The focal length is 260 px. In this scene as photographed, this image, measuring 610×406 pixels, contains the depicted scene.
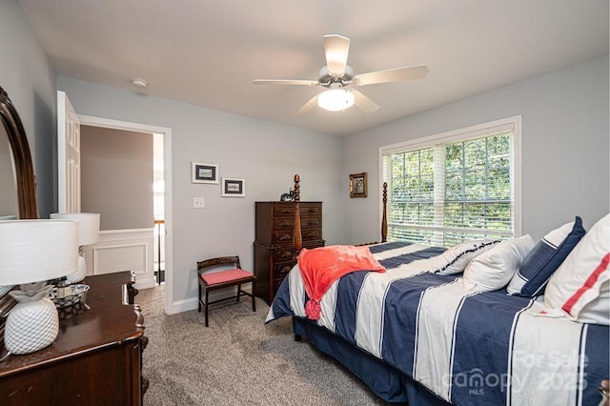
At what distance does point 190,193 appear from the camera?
3146 millimetres

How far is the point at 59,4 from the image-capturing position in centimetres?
157

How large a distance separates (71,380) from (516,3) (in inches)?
112

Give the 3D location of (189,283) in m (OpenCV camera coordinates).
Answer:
(-1.40, 0.97, 3.15)

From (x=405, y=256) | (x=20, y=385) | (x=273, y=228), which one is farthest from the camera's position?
(x=273, y=228)

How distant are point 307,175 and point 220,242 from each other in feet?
5.54

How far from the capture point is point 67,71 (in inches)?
92.0

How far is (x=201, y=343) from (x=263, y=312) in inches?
32.1

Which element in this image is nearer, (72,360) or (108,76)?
(72,360)

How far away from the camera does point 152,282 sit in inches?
155

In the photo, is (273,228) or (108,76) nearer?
(108,76)

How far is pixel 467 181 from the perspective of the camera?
3064mm

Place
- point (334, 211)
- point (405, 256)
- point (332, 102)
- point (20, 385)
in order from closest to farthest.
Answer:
point (20, 385), point (332, 102), point (405, 256), point (334, 211)

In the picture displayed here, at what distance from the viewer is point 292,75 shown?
238cm

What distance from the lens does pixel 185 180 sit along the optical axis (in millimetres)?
3115

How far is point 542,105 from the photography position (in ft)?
7.96

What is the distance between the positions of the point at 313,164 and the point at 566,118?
2934mm

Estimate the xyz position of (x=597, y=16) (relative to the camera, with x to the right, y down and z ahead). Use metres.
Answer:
(1.87, -1.19, 1.67)

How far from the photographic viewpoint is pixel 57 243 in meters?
0.87

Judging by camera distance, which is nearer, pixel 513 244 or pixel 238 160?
pixel 513 244

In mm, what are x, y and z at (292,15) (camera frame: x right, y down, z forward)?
(-82, -1188, 1657)

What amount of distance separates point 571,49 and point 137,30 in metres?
3.22

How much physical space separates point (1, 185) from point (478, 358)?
235 centimetres
